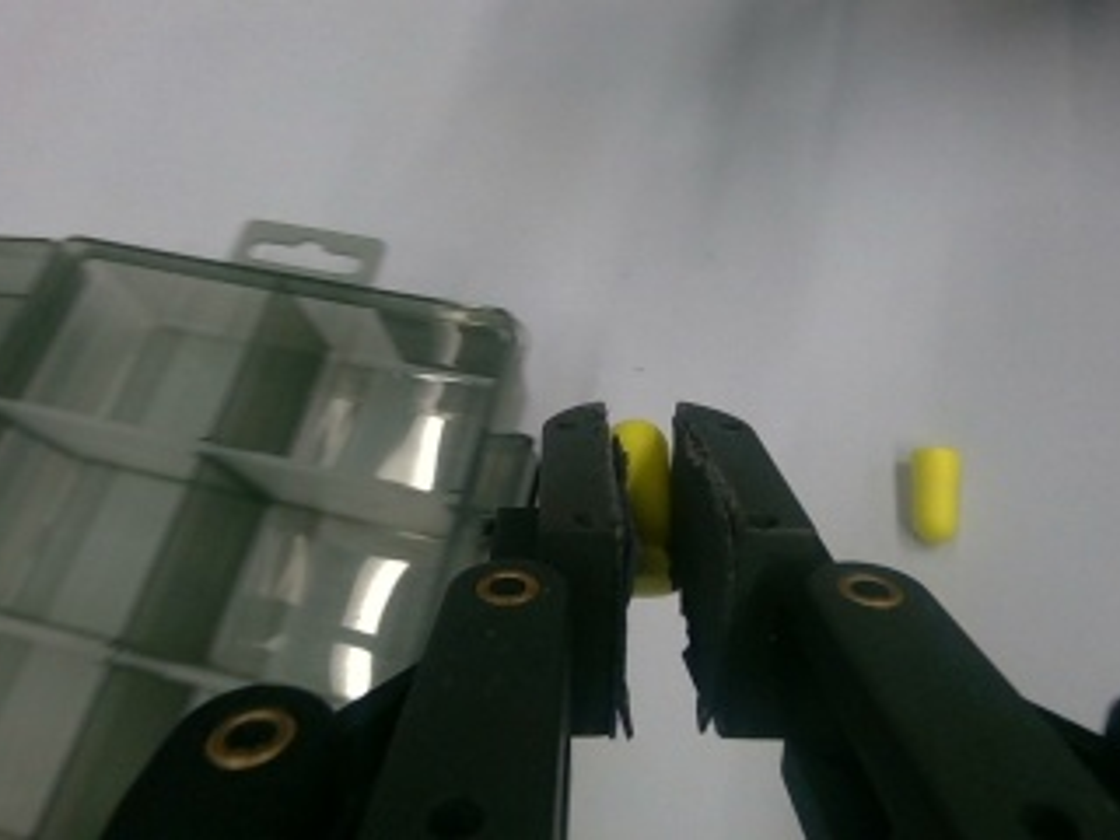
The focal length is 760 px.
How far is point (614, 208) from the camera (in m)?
0.252
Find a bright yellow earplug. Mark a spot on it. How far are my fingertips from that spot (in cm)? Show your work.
Where the fingertips would meet: pixel (638, 470), depth: about 11.4 cm
Bright yellow earplug: pixel (936, 460), depth: about 20.0 cm
Ahead = object depth - fingertip depth = 20.0 - 11.4 = 8.6 cm
Right of the fingertips: about 8.6 cm
Down from the fingertips: about 0.3 cm
Total distance = sqrt(ahead^2 + right^2 + down^2) = sqrt(8.6^2 + 8.6^2 + 0.3^2) = 12.2 cm
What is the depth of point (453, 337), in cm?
19.9
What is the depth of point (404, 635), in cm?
19.9
